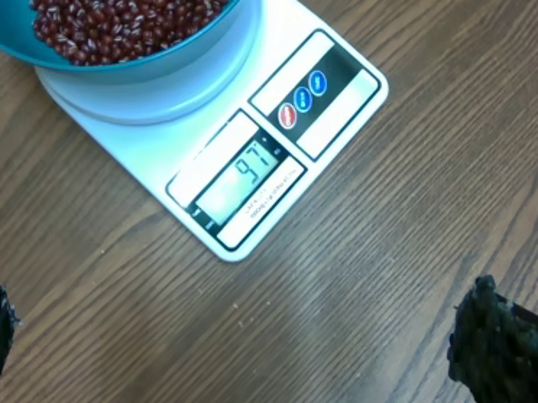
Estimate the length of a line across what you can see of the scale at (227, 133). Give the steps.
Physical size ≈ 14.9 cm
Edges: (131, 174), (296, 2)
Size in pixels = √((296 − 131)² + (174 − 2)²) = 238 px
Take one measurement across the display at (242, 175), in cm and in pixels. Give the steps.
Physical size ≈ 5.2 cm
Edges: (207, 215), (266, 149)
Size in pixels = √((266 − 207)² + (215 − 149)²) = 89 px
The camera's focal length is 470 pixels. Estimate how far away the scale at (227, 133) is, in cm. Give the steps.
Distance from the camera = focal length × physical size ÷ size in pixels = 470 × 14.9 ÷ 238 = 29.4 cm
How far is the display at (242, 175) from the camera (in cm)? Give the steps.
Distance from the camera = focal length × physical size ÷ size in pixels = 470 × 5.2 ÷ 89 = 27.5 cm
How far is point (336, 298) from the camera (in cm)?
27.8
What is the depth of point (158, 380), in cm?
26.9
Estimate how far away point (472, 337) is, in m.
0.091
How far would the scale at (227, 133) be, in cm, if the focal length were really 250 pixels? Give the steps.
Distance from the camera = focal length × physical size ÷ size in pixels = 250 × 14.9 ÷ 238 = 15.7 cm
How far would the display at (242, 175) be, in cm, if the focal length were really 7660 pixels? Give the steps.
Distance from the camera = focal length × physical size ÷ size in pixels = 7660 × 5.2 ÷ 89 = 447.6 cm
